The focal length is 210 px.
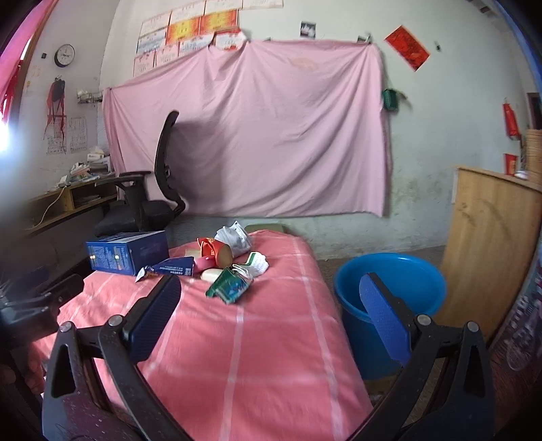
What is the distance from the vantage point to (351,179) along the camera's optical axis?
1.156m

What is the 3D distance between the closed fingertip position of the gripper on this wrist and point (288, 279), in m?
0.221

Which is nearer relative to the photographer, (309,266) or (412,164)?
(309,266)

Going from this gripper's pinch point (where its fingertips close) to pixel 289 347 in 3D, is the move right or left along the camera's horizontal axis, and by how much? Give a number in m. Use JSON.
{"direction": "right", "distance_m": 0.023}

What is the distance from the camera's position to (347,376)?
0.155m

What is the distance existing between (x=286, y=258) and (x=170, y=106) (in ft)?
3.903

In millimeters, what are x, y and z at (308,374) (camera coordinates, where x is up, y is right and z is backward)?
(-159, 40, -161)

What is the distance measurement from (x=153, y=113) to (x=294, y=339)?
1.399 meters

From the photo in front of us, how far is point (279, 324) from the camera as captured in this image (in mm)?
240

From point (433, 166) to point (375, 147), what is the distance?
0.564 meters

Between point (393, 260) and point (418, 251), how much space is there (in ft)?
3.815

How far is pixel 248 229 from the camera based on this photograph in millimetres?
1167

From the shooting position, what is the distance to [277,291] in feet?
1.009

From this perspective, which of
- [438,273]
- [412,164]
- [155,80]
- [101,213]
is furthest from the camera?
[101,213]

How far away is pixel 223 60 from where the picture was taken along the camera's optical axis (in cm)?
97.4

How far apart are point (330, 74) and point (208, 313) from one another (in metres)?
1.281

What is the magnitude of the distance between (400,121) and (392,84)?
0.857 feet

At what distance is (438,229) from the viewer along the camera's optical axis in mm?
1233

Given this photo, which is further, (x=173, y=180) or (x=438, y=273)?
(x=173, y=180)

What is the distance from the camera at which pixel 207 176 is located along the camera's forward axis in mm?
1190

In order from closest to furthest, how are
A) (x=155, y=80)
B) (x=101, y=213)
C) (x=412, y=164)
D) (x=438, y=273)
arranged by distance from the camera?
(x=438, y=273) → (x=155, y=80) → (x=412, y=164) → (x=101, y=213)

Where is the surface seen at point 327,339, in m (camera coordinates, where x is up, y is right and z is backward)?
(-0.146, 0.070, -0.207)

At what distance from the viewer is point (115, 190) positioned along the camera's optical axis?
1101 mm

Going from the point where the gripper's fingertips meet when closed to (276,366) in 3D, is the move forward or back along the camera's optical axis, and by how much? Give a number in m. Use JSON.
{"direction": "forward", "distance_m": 0.046}

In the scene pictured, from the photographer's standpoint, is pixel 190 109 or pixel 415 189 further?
pixel 415 189

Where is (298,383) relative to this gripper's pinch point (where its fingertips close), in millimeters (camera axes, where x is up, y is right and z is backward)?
(-126, 28, -22)

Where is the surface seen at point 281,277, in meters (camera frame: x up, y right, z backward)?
(-0.106, 0.023, -0.343)
